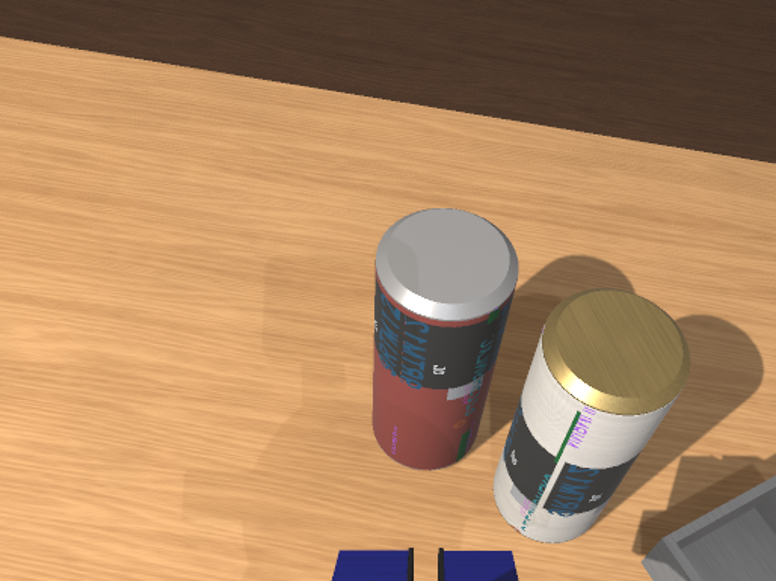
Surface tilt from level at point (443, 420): 90°
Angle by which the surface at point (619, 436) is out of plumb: 0°
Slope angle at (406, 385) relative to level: 90°
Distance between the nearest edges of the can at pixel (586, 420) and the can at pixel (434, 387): 1.6 cm
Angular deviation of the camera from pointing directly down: 37°
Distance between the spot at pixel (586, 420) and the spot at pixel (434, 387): 7.0 cm
